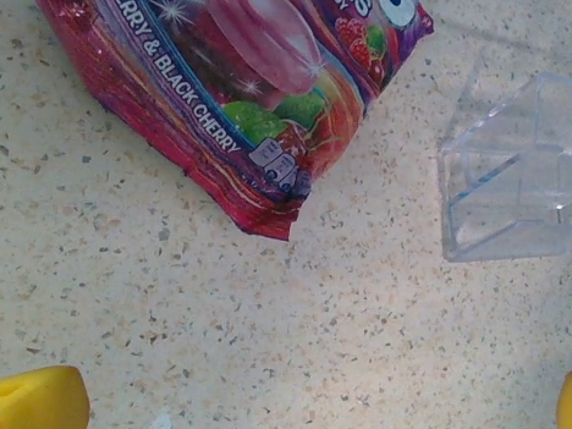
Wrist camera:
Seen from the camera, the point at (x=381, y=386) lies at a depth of 9 in.
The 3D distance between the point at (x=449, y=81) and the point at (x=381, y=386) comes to 7 in.
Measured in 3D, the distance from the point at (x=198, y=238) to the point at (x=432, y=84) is 6 in.
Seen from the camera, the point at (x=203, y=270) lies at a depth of 8 in.
